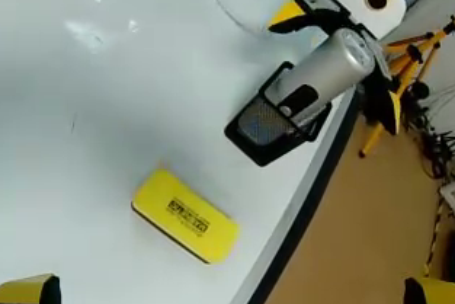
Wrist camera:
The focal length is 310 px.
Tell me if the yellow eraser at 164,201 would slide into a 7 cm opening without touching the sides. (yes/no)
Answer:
yes
